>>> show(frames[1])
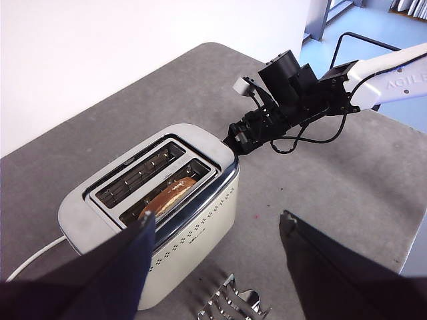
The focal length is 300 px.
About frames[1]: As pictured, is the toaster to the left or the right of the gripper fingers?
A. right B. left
B
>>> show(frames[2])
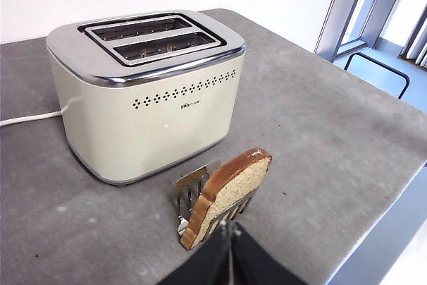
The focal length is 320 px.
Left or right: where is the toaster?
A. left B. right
A
